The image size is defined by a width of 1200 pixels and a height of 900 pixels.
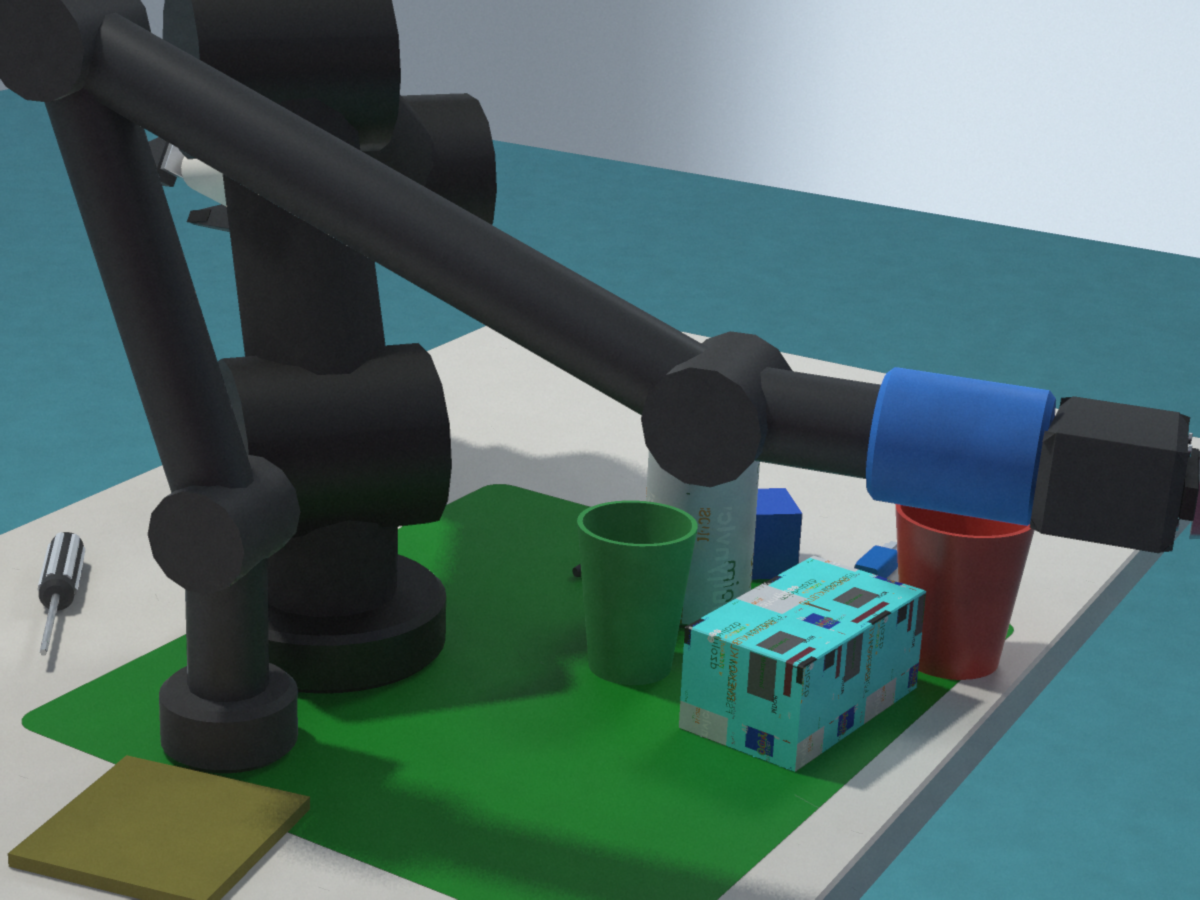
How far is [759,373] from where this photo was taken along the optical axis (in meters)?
0.921

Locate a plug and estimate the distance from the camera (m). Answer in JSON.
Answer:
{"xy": [879, 560], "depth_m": 1.347}

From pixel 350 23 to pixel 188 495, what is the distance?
29.7 centimetres

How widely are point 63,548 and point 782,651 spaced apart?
46.1 centimetres

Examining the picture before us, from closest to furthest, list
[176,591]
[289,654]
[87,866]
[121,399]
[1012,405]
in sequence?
[1012,405], [87,866], [289,654], [176,591], [121,399]

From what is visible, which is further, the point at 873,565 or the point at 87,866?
the point at 873,565

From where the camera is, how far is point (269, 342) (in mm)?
1162

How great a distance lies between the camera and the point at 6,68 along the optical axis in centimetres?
99.8

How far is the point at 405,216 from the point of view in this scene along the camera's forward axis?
3.126ft

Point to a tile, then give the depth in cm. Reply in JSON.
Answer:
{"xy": [160, 832], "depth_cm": 101.5}

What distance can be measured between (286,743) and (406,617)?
0.119 metres

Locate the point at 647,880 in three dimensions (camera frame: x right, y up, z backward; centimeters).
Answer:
(2.2, -20.3, -100.7)

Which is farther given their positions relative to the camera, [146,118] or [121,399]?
[121,399]

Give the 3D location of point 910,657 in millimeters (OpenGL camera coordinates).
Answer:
(173, -116, -1193)

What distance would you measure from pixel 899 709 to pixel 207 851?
15.66 inches

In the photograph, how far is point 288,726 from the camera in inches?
43.17

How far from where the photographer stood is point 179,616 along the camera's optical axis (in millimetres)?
1259

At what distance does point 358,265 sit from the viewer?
1.175 meters

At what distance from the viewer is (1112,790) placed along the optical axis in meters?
2.839
